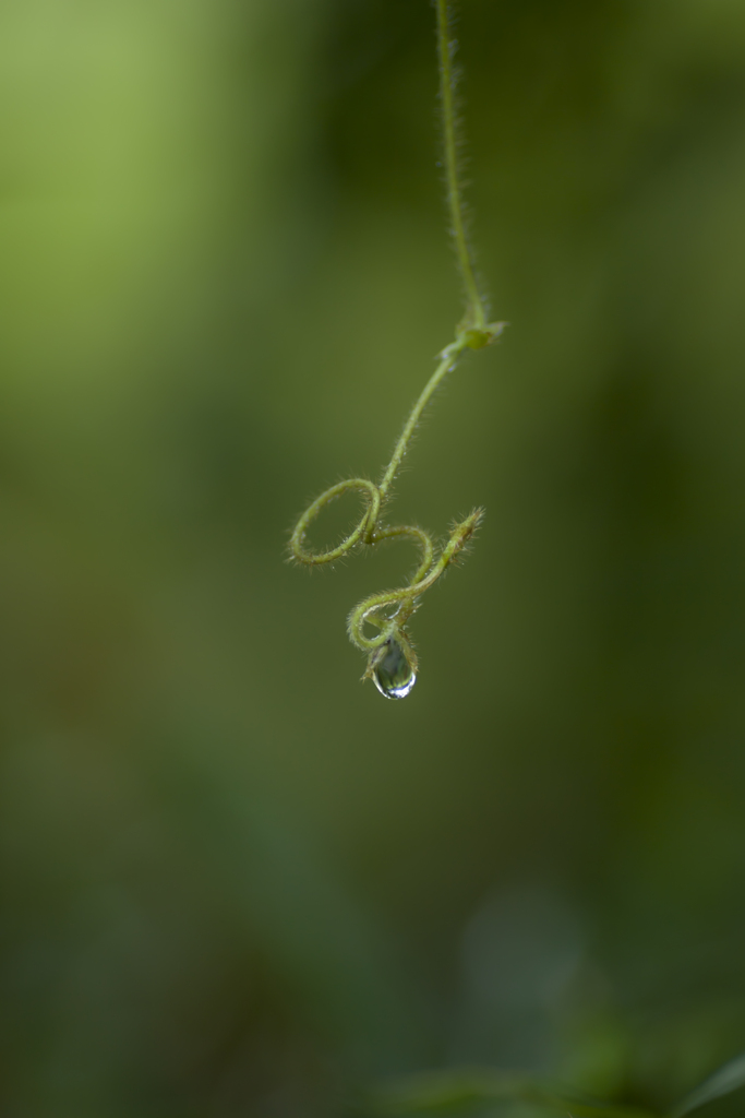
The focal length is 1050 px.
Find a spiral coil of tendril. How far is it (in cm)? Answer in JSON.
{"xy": [373, 531], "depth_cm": 9.2}
